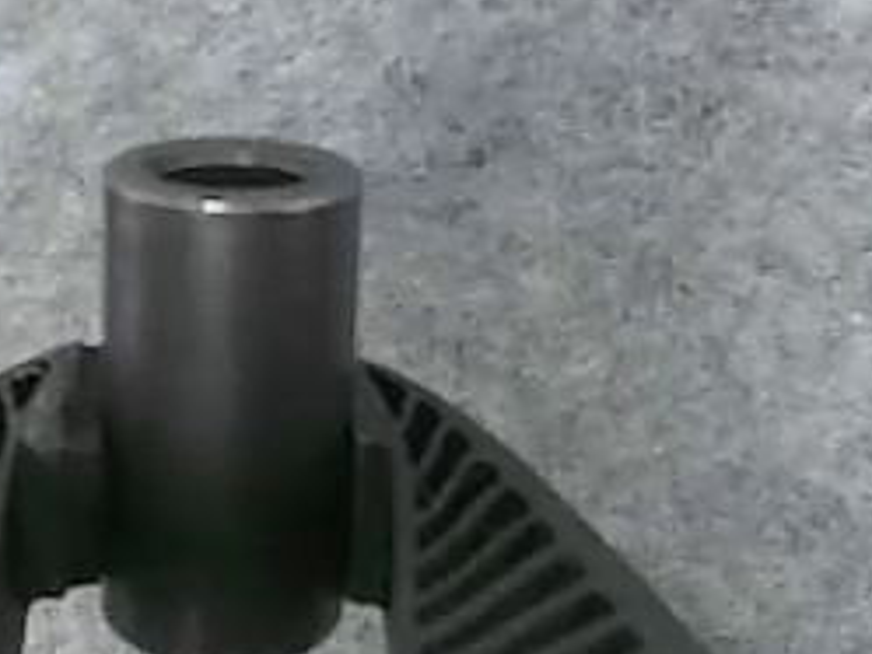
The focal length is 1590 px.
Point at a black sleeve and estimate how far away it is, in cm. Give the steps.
Position in the image: (229, 299)
Edge pixels: (106, 402), (351, 402)
Size in pixels = 351 - 106 = 245 px
Physical size ~ 1.9 cm
Depth = focal length * physical size / size in pixels = 1590 * 1.9 / 245 = 12.3 cm
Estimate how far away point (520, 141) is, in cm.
24.2
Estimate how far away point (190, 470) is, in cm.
12.2
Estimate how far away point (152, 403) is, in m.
0.123
